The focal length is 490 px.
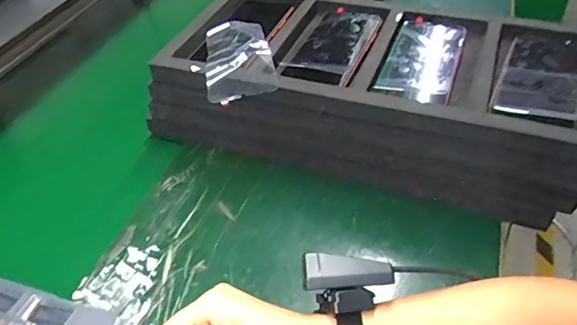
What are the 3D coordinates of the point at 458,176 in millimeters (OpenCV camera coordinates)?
(178, 15, 516)

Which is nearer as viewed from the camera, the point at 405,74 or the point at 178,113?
the point at 405,74

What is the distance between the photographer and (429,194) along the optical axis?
55.4 cm

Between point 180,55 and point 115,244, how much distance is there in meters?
0.232

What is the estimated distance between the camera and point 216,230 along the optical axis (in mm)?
541

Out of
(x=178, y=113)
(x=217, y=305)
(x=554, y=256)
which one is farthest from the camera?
(x=554, y=256)

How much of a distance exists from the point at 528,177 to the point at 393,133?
13.6 cm

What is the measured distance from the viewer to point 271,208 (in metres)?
0.582

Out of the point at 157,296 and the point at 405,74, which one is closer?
the point at 157,296

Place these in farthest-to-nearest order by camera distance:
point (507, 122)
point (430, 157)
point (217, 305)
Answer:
1. point (430, 157)
2. point (507, 122)
3. point (217, 305)

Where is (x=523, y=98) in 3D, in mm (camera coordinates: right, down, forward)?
(236, -64, 494)

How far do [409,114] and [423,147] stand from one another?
0.153ft

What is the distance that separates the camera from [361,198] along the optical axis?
0.593 m

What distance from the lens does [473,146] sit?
1.567ft

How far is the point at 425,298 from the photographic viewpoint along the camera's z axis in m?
0.388

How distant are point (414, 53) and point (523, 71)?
0.118 metres

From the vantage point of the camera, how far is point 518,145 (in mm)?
455

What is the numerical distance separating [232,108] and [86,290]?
0.815 ft

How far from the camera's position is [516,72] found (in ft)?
1.743

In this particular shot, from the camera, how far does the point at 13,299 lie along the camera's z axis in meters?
0.444

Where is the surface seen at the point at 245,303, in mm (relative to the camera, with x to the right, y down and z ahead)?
(-33, 106, 372)

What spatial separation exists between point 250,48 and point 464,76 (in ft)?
0.811

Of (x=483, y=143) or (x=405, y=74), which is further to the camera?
(x=405, y=74)
